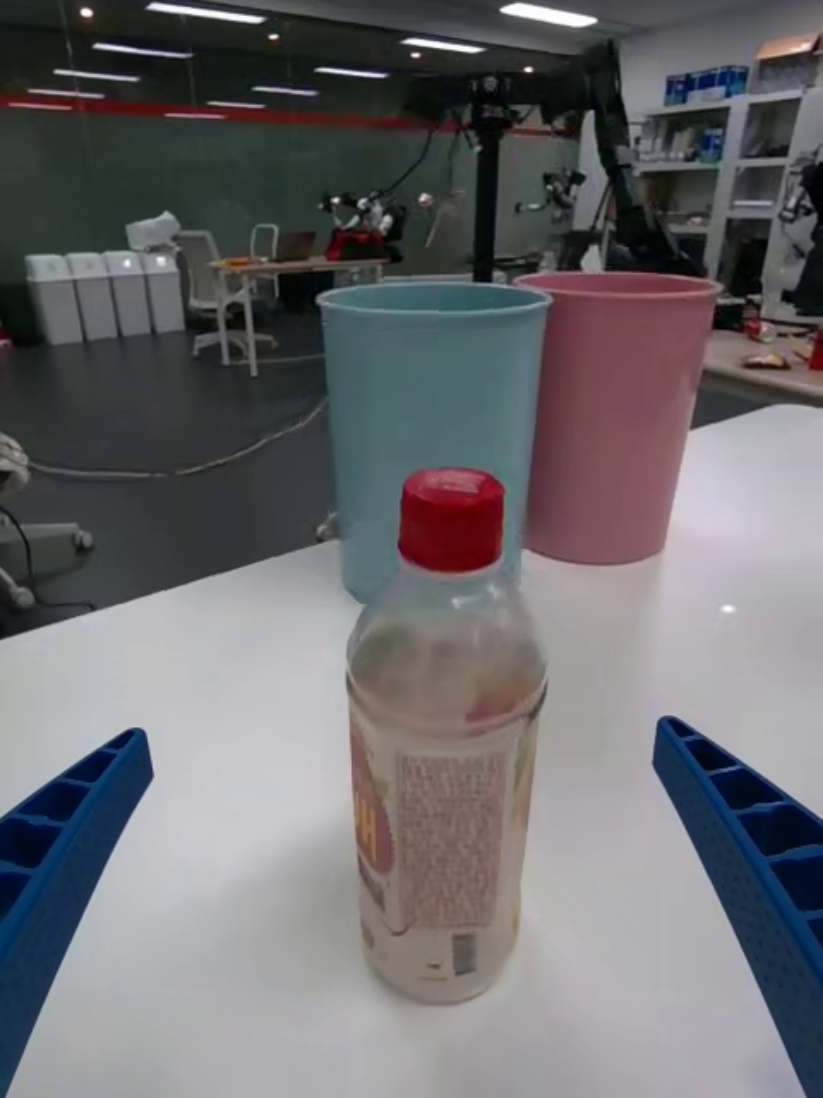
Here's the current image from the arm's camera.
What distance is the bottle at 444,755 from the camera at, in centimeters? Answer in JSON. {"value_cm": 20.5}
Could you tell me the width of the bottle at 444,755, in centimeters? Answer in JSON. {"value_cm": 6.2}
